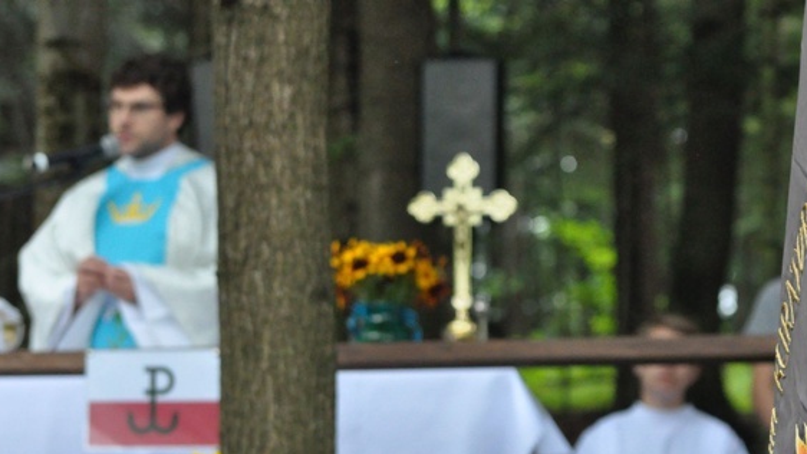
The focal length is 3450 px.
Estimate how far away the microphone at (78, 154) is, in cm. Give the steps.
Opposite edges: (23, 166), (118, 142)
Real size parallel to the image plane ≈ 26.1 cm
Size in the image = √((118 − 23)² + (166 − 142)²) = 98 px
Distance from the camera = focal length × real size ÷ size in the image = 3450 × 26.1 ÷ 98 = 918.8 cm
